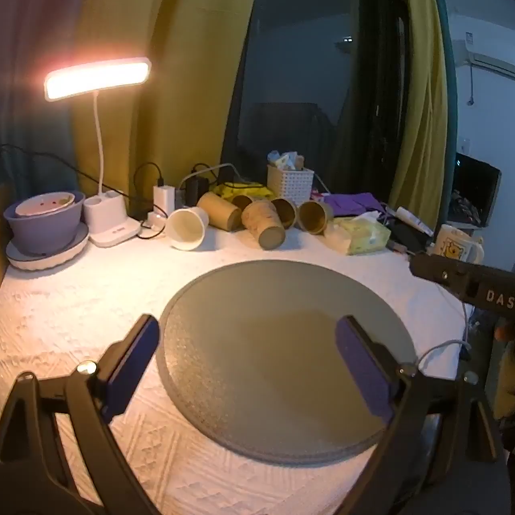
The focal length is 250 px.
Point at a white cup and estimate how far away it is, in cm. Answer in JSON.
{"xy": [187, 227], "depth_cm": 41.5}
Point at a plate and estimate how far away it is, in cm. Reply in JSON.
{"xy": [50, 262], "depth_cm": 29.9}
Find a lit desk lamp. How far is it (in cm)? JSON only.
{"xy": [99, 78], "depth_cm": 22.2}
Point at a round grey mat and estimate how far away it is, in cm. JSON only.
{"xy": [279, 355], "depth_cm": 23.8}
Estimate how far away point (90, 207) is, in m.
0.385
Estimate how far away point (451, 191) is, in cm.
87.6
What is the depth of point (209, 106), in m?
0.468
